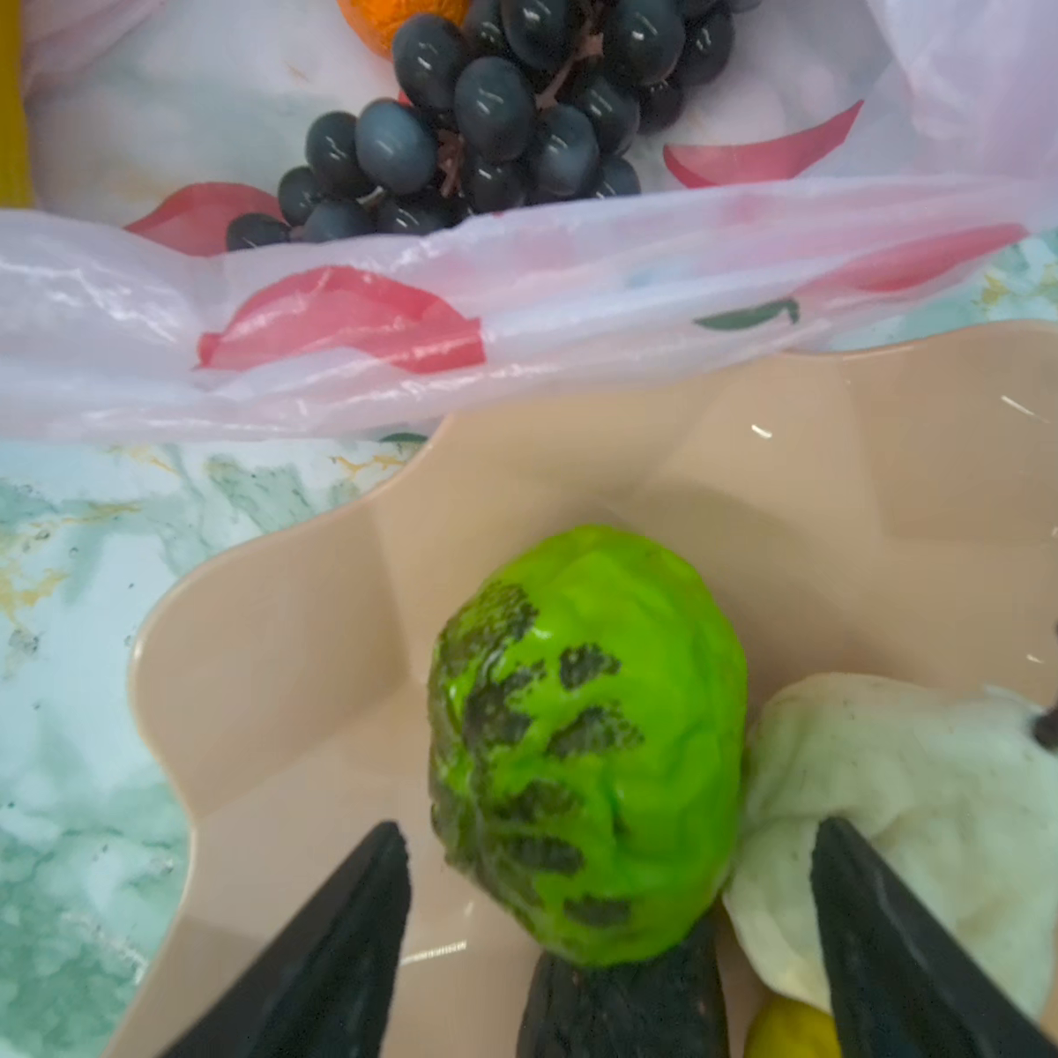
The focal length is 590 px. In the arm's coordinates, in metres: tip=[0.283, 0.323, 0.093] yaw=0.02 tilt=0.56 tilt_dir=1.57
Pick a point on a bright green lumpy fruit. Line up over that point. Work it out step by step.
Bright green lumpy fruit: at (592, 734)
Going straight down, the gripper lands at: (597, 855)
Gap right in the picture: about -0.001 m
Gap up in the picture: about 0.019 m
Picture right, in the arm's axes = (cos(yaw), sin(yaw)) = (cos(0.02), sin(0.02)) = (1.000, 0.020)
Picture up, in the arm's axes = (-sin(yaw), cos(yaw)) = (-0.020, 1.000)
Move = gap right * picture right + gap up * picture up = -0.001 * (1.000, 0.020) + 0.019 * (-0.020, 1.000) = (-0.001, 0.019) m
Goal = tip + move = (0.283, 0.323) + (-0.001, 0.019) = (0.282, 0.342) m
Length of the move = sqrt((-0.001)^2 + 0.019^2) = 0.019 m
Lined up already (within 0.02 m)? 0.019 < 0.02, so yes
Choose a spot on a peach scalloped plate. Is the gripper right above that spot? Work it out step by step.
Peach scalloped plate: at (905, 477)
Going straight down, the gripper lands at: (597, 855)
Gap right in the picture: about 0.071 m
Gap up in the picture: about 0.064 m
Picture right, in the arm's axes = (cos(yaw), sin(yaw)) = (cos(0.02), sin(0.02)) = (1.000, 0.020)
Picture up, in the arm's axes = (-sin(yaw), cos(yaw)) = (-0.020, 1.000)
Move = gap right * picture right + gap up * picture up = 0.071 * (1.000, 0.020) + 0.064 * (-0.020, 1.000) = (0.070, 0.065) m
Goal = tip + move = (0.283, 0.323) + (0.070, 0.065) = (0.353, 0.388) m
Length of the move = sqrt(0.070^2 + 0.065^2) = 0.096 m
Lined up (within 0.02 m)? 0.096 >= 0.02, so no
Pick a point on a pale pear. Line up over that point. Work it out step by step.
Pale pear: at (931, 796)
Going straight down, the gripper lands at: (597, 855)
Gap right in the picture: about 0.055 m
Gap up in the picture: about 0.008 m
Picture right, in the arm's axes = (cos(yaw), sin(yaw)) = (cos(0.02), sin(0.02)) = (1.000, 0.020)
Picture up, in the arm's axes = (-sin(yaw), cos(yaw)) = (-0.020, 1.000)
Move = gap right * picture right + gap up * picture up = 0.055 * (1.000, 0.020) + 0.008 * (-0.020, 1.000) = (0.055, 0.009) m
Goal = tip + move = (0.283, 0.323) + (0.055, 0.009) = (0.338, 0.332) m
Length of the move = sqrt(0.055^2 + 0.009^2) = 0.056 m
Lined up already (within 0.02 m)? 0.056 >= 0.02, so no
